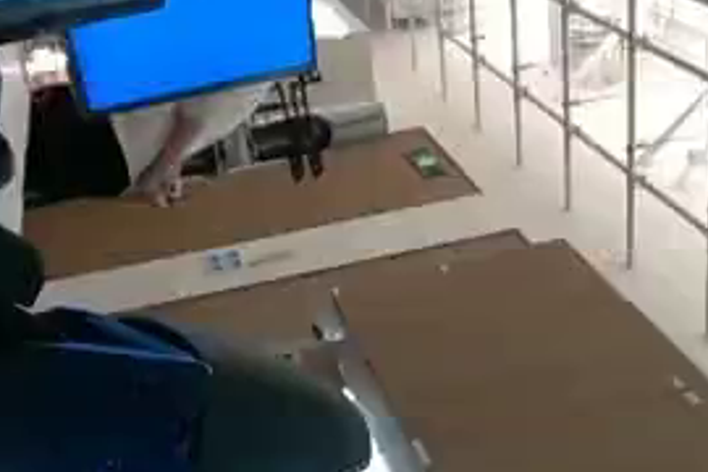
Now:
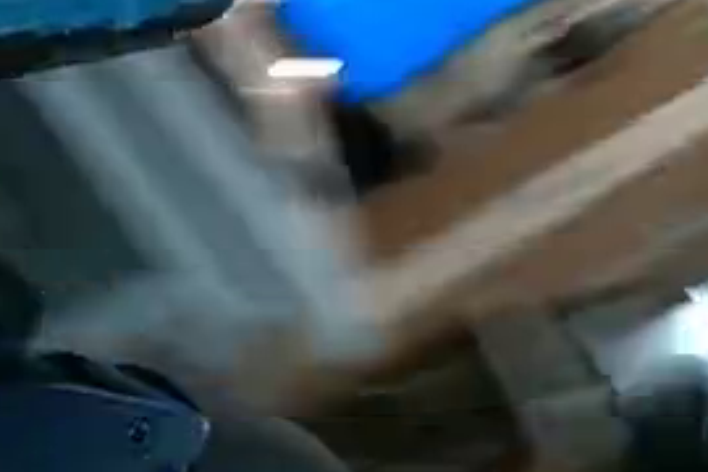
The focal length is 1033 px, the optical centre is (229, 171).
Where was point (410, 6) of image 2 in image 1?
[175, 38]
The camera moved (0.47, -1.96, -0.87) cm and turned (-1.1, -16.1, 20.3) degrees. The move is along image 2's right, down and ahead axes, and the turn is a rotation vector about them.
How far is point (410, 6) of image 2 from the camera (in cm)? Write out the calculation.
In image 1: (175, 38)
Lens distortion: small
Without the rotation = (175, 38) rotated by (1.1, 16.1, -20.3) degrees = (415, -9)
Disparity in y = -9 - 6 = -15 px
Pixels from centre = -9 - 171 = -180 px
Depth = (focal length * move down - pixels from centre * move ahead) / disparity = (1033 * (-1.96) - (-180) * (-0.87)) / (-15) = (-2024.68 - 156.6) / (-15) = -2181.28 / (-15) = 145.4 cm
